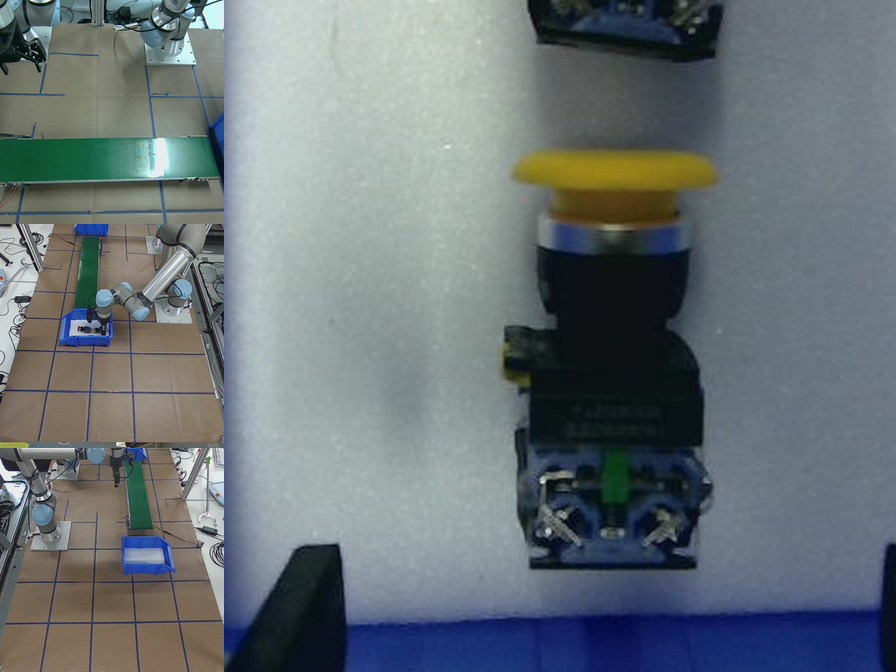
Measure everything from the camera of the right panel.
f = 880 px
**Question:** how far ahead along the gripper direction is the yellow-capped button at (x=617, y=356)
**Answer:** About 0.8 centimetres.

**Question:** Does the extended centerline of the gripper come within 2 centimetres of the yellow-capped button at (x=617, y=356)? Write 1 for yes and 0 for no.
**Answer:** 0

